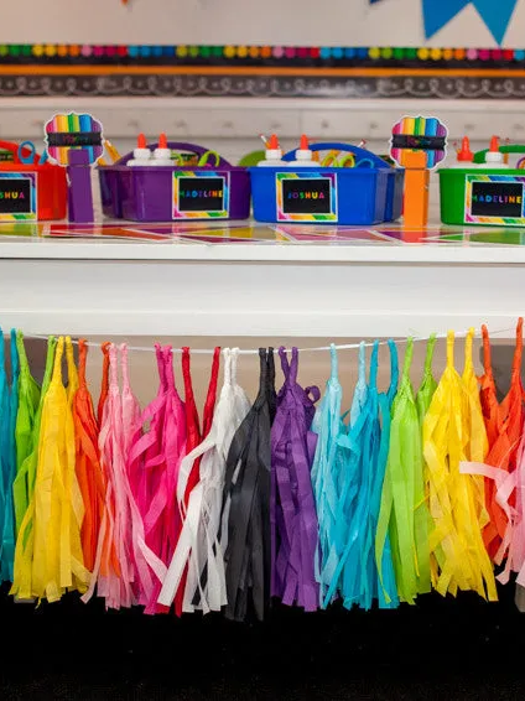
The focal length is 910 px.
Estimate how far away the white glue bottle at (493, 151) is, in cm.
179.0
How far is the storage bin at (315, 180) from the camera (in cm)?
172.8
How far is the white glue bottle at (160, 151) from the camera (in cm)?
172.7
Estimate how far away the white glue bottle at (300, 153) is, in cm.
171.7
